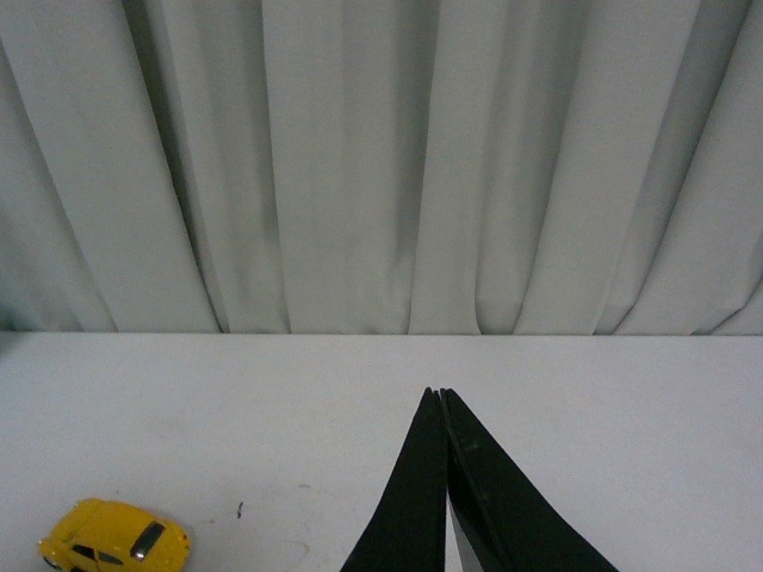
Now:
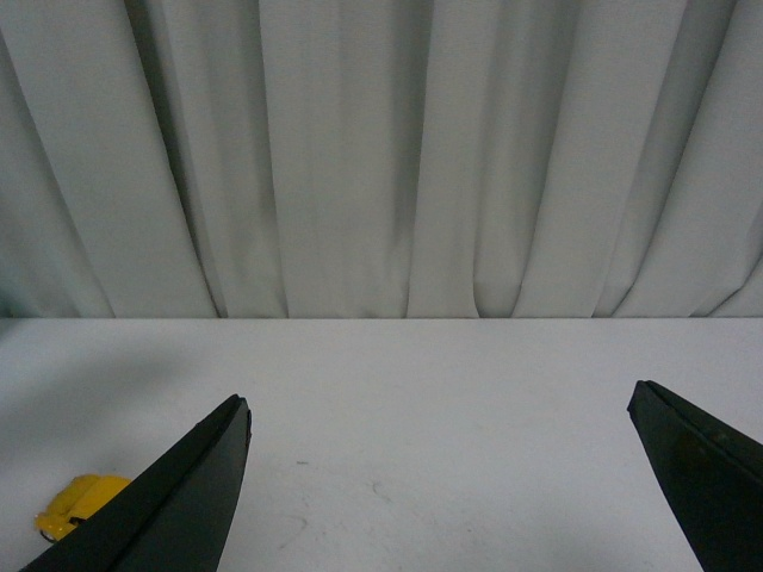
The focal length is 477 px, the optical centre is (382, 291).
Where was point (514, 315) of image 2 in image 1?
[515, 332]
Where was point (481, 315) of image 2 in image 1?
[482, 331]
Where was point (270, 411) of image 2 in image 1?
[271, 431]
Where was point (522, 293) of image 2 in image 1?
[524, 311]
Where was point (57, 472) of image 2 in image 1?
[60, 494]
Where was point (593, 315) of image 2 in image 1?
[594, 332]
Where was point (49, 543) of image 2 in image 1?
[53, 569]
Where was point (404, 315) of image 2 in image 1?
[406, 331]
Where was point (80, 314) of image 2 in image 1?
[83, 327]
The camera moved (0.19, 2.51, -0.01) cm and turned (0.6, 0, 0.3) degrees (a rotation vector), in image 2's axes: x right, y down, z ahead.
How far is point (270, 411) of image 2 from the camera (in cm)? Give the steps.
Match in image 1: (271, 431)
Lens distortion: small
Corrected for the turn = (271, 431) rotated by (-0.6, 0, -0.3) degrees = (271, 437)
Parallax in y = 437 - 411 = 26 px
Pixels from centre = 437 - 291 = 146 px
Depth = (focal length × move down - pixels from centre × move ahead) / parallax = (477 × 2.51 - 146 × (-0.01)) / 26 = (1197.27 - (-1.46)) / 26 = 1198.73 / 26 = 46.1 cm
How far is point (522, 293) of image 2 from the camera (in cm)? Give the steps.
Match in image 1: (524, 311)
Lens distortion: small
Corrected for the turn = (524, 311) rotated by (-0.6, 0, -0.3) degrees = (524, 315)
Parallax in y = 315 - 293 = 22 px
Pixels from centre = 315 - 291 = 24 px
Depth = (focal length × move down - pixels from centre × move ahead) / parallax = (477 × 2.51 - 24 × (-0.01)) / 22 = (1197.27 - (-0.24)) / 22 = 1197.51 / 22 = 54.4 cm
